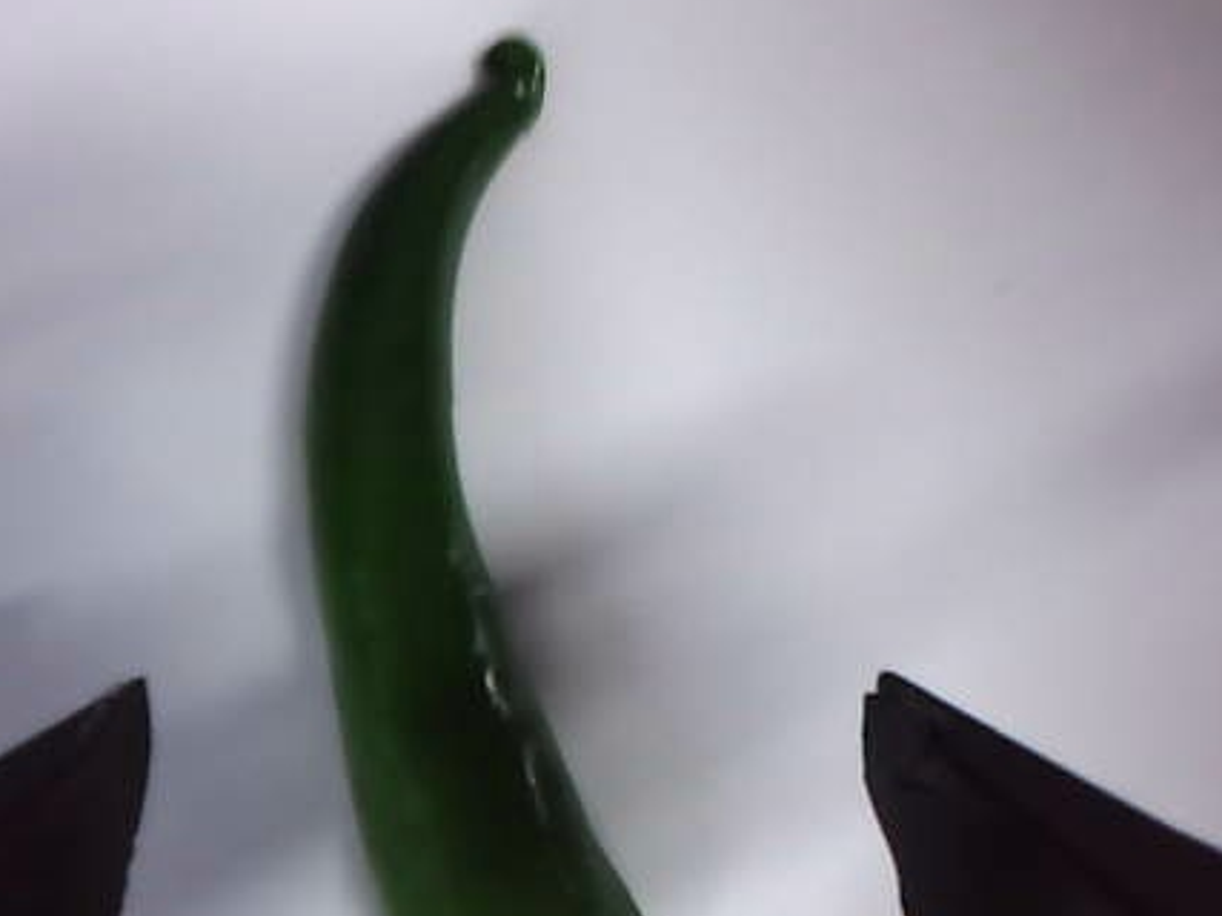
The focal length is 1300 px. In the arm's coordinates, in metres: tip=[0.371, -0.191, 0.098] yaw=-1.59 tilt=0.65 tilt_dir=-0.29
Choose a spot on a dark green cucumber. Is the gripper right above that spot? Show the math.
Dark green cucumber: pixel (436, 662)
Spot straight below the gripper: (448, 745)
Gap right in the image ≈ -0.001 m
Gap up in the image ≈ 0.012 m
Image right, in the arm's axes = (cos(yaw), sin(yaw)) = (cos(-1.59), sin(-1.59)) = (-0.019, -1.000)
Image up, in the arm's axes = (-sin(yaw), cos(yaw)) = (1.000, -0.019)
Move = gap right × image right + gap up × image up = -0.001 × (-0.019, -1.000) + 0.012 × (1.000, -0.019) = (0.012, 0.001) m
Target = tip + move = (0.371, -0.191) + (0.012, 0.001) = (0.383, -0.190) m
Distance to move = √(0.012² + 0.001²) = 0.012 m
Lined up (within 0.02 m)? 0.012 < 0.02, so yes
